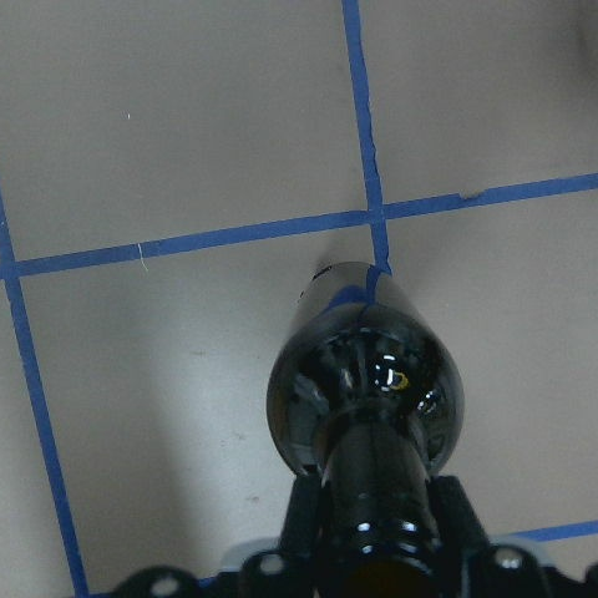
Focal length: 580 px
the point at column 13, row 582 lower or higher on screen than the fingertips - Lower
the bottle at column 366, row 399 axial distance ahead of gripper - 0.021 meters
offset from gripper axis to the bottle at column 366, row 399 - Left by 0.001 meters and up by 0.026 meters
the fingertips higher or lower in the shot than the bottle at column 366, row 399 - Lower
